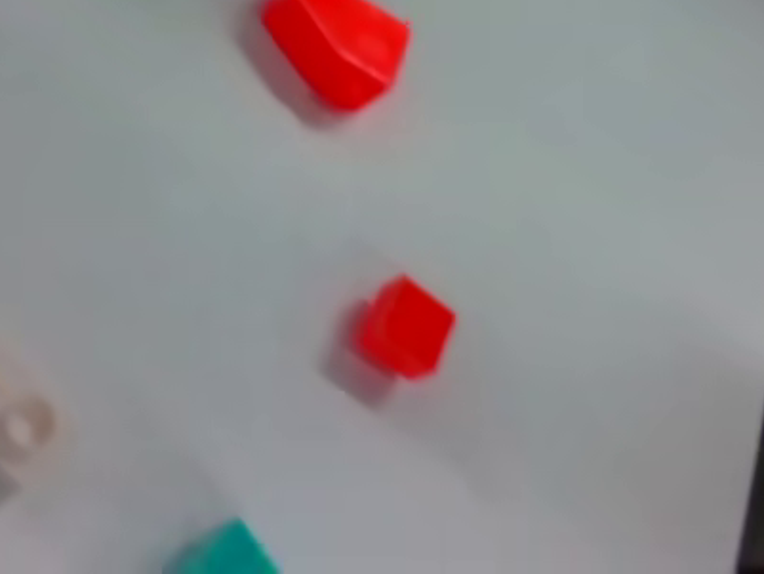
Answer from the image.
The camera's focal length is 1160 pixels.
### Length of the straight line joining the small red cube at (404, 327) and the red wedge at (334, 35) (inches)? Round it. Tell me briefly.
roughly 3 in

### distance from camera to the small red cube at (404, 327) (inches)? Round it. Answer in a sentence.
The depth is 9 in.

